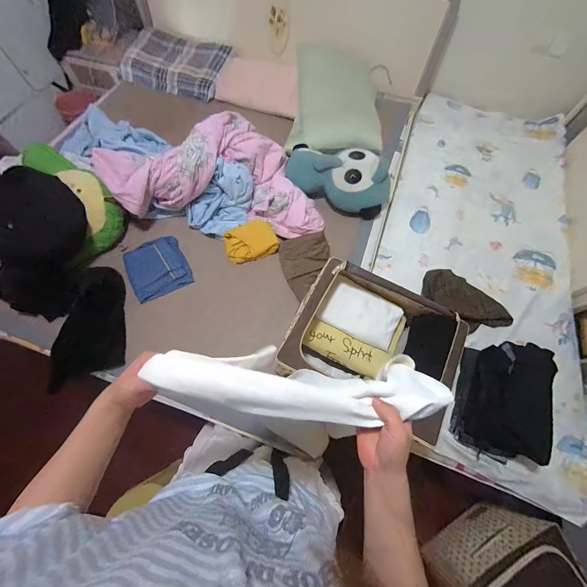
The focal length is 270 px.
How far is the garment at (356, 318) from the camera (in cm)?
91.6
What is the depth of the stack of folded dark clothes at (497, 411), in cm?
89.5
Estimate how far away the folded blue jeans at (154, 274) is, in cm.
113.9
